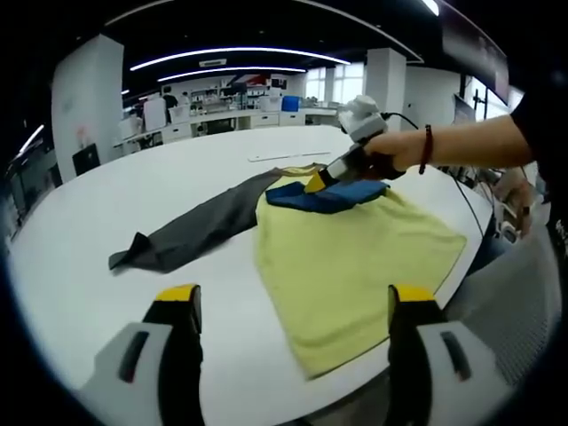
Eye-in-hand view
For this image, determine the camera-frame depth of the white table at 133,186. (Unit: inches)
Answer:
16.7 inches
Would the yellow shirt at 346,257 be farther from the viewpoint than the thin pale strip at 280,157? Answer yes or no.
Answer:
no
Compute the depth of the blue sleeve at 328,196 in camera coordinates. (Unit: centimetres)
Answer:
36.7 centimetres
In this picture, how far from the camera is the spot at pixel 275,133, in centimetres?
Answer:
95.3 centimetres
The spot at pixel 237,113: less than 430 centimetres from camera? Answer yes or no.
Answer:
yes
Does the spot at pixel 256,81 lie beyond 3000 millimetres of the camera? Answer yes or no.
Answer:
yes
